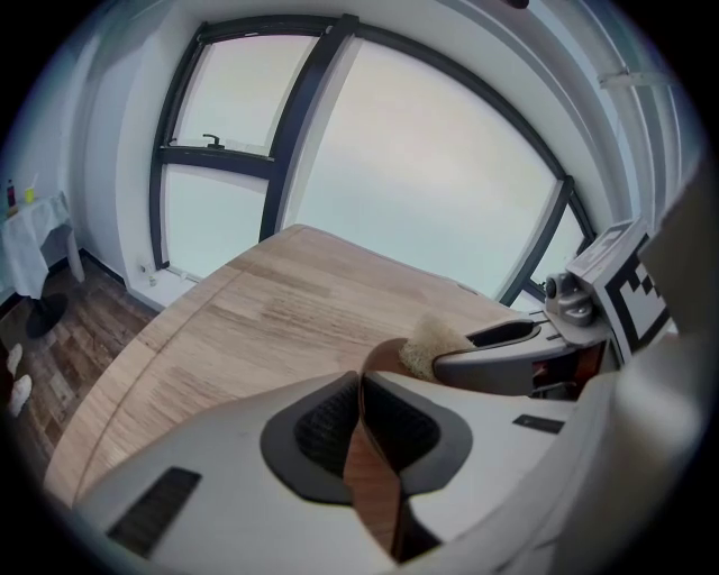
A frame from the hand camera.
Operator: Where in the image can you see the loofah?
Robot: (433,338)
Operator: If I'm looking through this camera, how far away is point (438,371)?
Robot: Point (438,371) appears at a camera distance of 119 millimetres.
